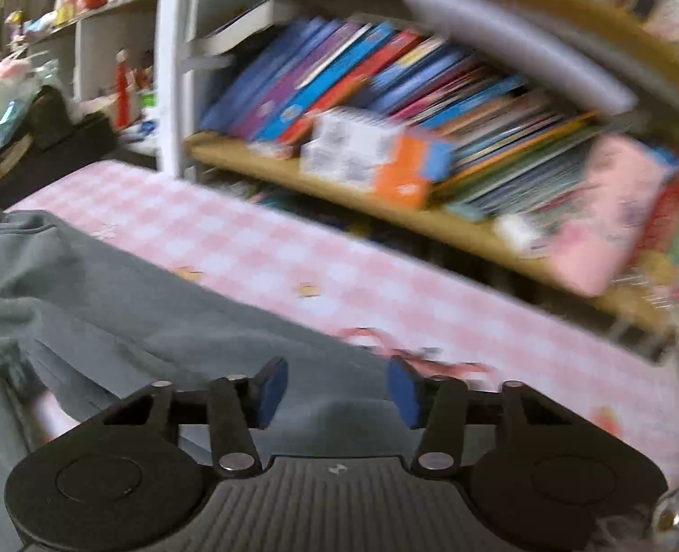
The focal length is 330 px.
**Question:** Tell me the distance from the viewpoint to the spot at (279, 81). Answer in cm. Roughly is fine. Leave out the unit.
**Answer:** 39

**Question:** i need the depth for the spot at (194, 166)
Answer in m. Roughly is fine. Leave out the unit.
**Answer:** 0.44

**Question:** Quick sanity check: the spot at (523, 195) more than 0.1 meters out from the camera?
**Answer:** yes

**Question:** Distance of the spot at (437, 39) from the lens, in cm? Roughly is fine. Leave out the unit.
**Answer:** 29

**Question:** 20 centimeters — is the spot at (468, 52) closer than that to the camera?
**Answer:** no

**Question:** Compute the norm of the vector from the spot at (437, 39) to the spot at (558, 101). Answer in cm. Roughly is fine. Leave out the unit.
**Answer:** 15

